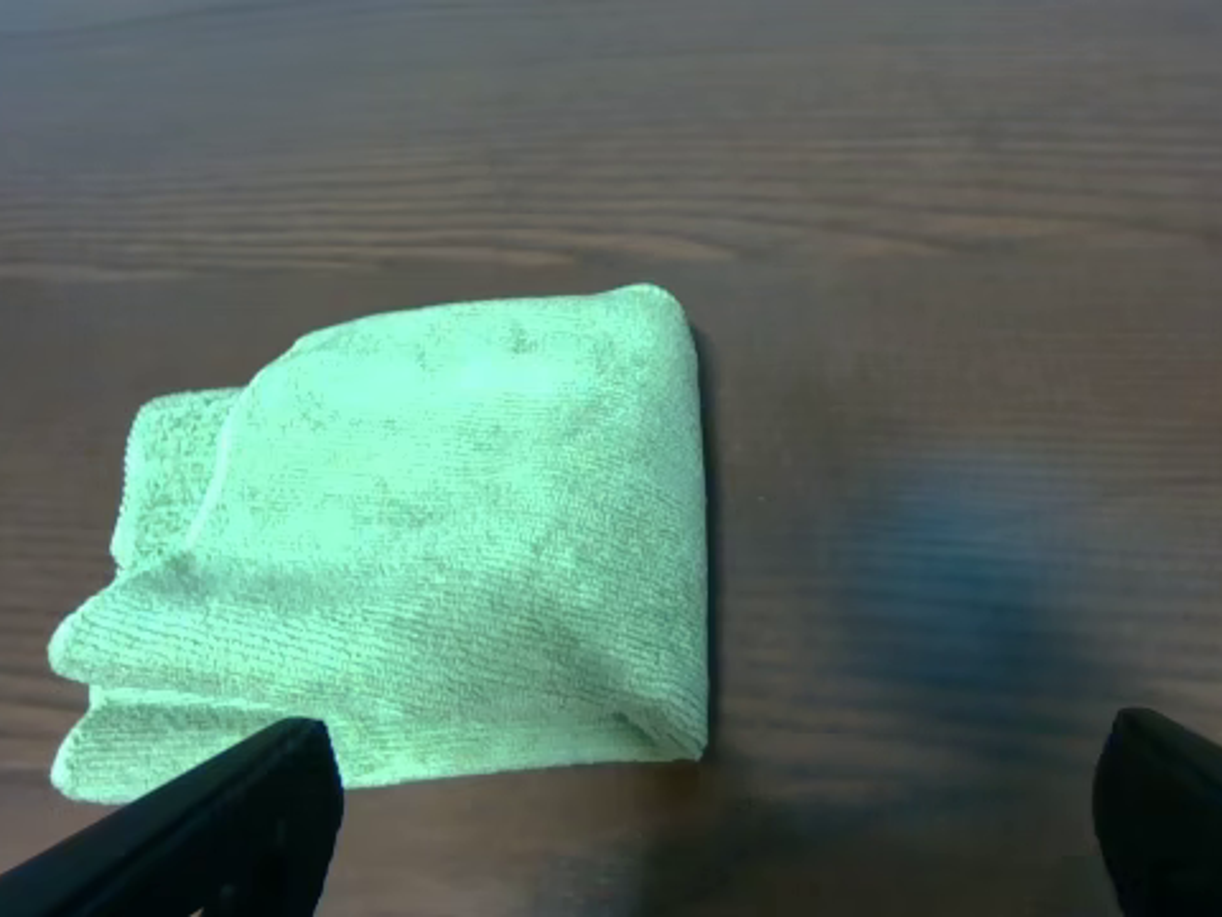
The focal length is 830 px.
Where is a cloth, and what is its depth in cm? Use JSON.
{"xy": [413, 574], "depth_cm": 18.9}
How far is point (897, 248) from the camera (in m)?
0.292
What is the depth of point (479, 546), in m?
0.191
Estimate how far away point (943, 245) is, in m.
0.290
